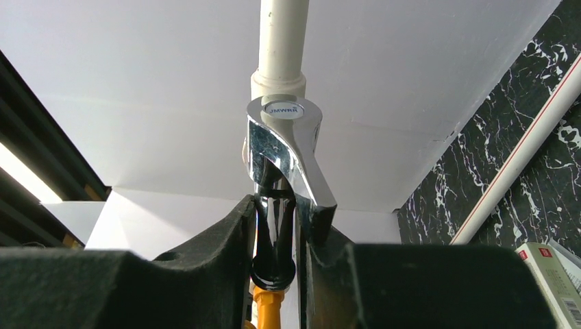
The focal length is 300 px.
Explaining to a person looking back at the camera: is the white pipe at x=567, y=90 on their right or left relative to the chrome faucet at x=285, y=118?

left

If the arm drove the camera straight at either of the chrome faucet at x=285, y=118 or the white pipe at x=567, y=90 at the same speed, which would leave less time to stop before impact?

the chrome faucet

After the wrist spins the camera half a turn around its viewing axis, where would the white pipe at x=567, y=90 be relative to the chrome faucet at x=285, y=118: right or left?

left

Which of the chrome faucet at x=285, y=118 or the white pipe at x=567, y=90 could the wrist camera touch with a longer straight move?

the white pipe

